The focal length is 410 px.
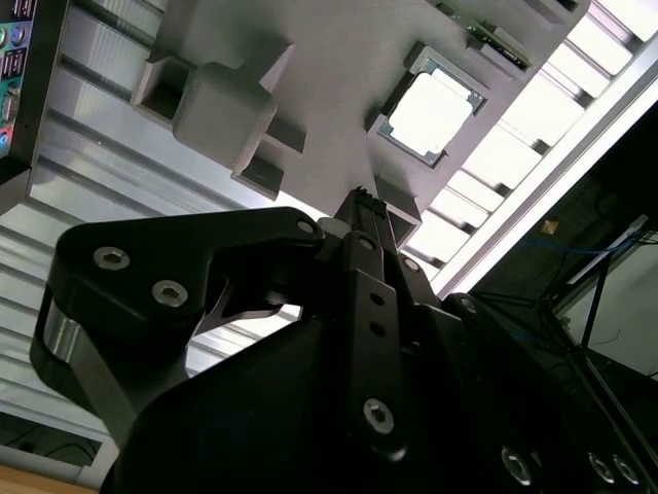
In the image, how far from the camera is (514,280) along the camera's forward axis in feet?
4.412

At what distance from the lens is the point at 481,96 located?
0.257m

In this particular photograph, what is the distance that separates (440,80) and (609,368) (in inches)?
65.11

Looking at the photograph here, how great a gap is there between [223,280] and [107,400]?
0.127 feet

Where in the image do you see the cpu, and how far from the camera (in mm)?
[432, 111], 259 mm

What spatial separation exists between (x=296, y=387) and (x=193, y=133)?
103mm

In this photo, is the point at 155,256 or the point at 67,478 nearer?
the point at 155,256

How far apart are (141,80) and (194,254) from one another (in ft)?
0.590

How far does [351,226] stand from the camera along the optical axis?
14.4 cm

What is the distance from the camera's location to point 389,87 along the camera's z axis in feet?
0.865

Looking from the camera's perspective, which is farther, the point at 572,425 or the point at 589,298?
the point at 589,298

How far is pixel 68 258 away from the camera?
7.2cm

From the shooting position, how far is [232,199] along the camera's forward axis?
0.314 meters

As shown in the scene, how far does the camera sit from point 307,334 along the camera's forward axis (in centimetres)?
8.5

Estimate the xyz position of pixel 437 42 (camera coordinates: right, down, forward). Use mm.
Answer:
(68, -125, 249)

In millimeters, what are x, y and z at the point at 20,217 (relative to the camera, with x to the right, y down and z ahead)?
(-246, -22, 322)

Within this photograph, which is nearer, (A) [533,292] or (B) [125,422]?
(B) [125,422]

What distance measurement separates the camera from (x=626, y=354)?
139.5 cm
